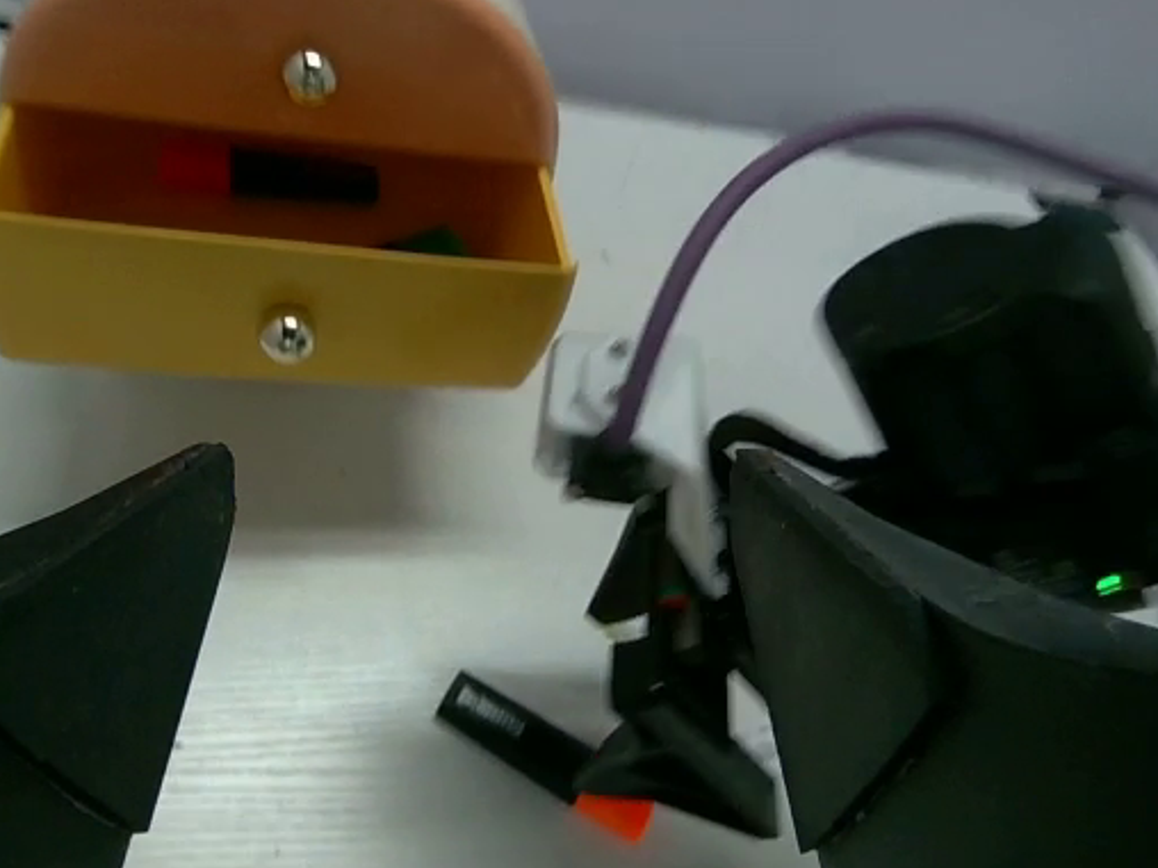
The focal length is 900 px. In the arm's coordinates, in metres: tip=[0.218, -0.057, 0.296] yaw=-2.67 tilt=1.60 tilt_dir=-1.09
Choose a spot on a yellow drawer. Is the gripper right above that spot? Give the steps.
Yellow drawer: at (99, 265)
Going straight down, the gripper lands at: (286, 857)
Offset right in the picture ~ -0.109 m
Offset up in the picture ~ 0.148 m
Picture right, in the arm's axes = (cos(yaw), sin(yaw)) = (cos(-2.67), sin(-2.67)) = (-0.891, -0.454)
Picture up, in the arm's axes = (-sin(yaw), cos(yaw)) = (0.454, -0.891)
Move = offset right * picture right + offset up * picture up = -0.109 * (-0.891, -0.454) + 0.148 * (0.454, -0.891) = (0.164, -0.082) m
New position = tip + move = (0.218, -0.057) + (0.164, -0.082) = (0.382, -0.139) m
Distance to move = sqrt(0.164**2 + (-0.082)**2) = 0.183 m
Lined up (within 0.02 m)? 0.183 >= 0.02, so no
